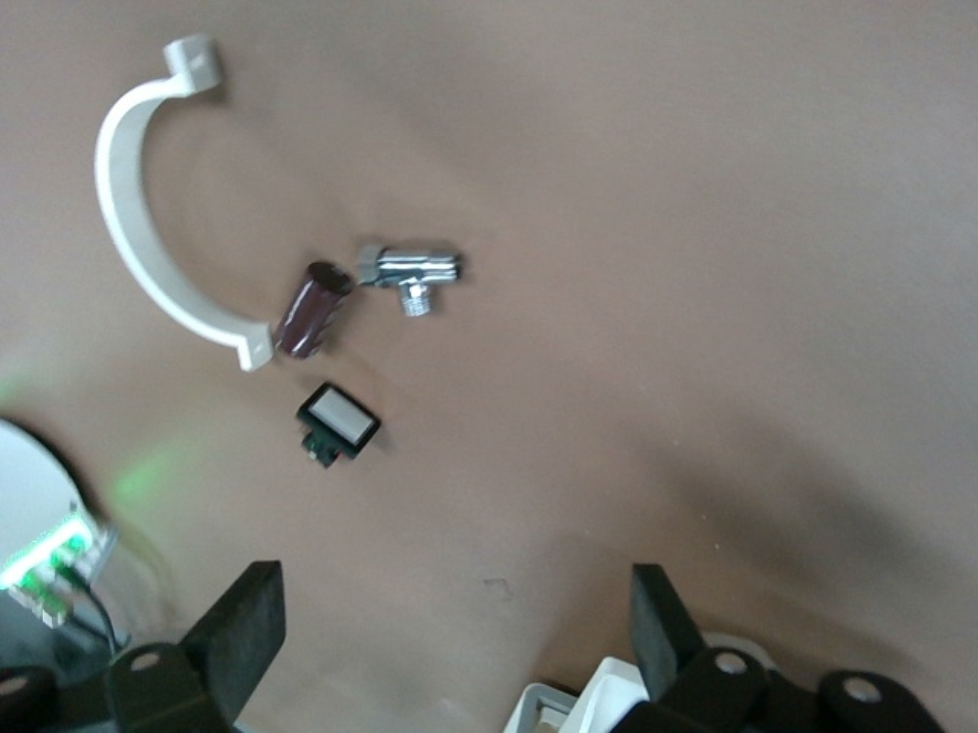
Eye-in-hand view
Which way should a virtual pan shift the view, left or right, so that the white curved bracket drifts toward the centre?
Left.
Sliding the metal fitting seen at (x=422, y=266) straight sideways in the image until it meets the white curved bracket, which direction would it travel: left or right?
Left.
Scanning the photo from top to bottom, do you reach the metal fitting before the white curved bracket?
No.
Scanning the photo from top to bottom, which of the brown cylinder seen at (x=324, y=289) or the white curved bracket would you reach first?
The white curved bracket.
